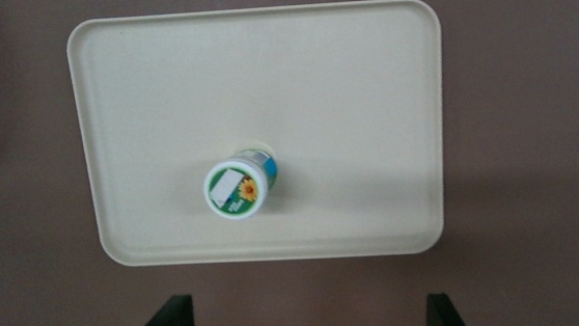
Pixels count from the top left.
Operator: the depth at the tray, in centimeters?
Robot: around 41.9cm
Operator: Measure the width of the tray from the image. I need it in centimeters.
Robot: around 27.3cm
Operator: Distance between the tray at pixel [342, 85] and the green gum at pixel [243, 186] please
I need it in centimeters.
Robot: around 15.0cm
